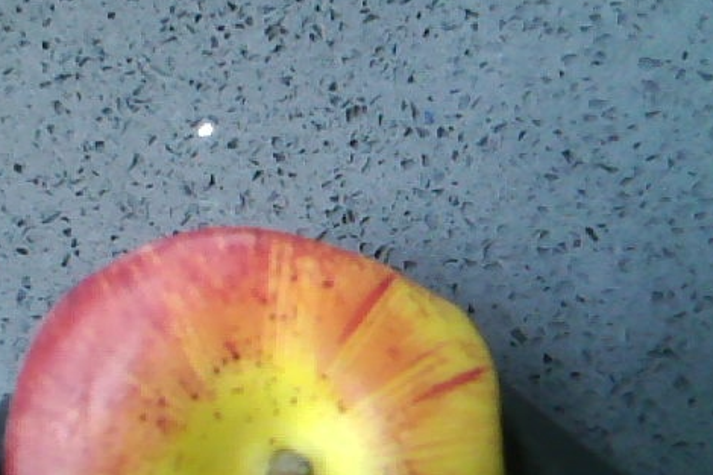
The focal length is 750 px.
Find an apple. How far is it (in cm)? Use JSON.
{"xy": [243, 352], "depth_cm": 8.8}
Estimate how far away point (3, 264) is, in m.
0.158
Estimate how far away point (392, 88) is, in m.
0.164
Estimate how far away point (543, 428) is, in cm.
9.5
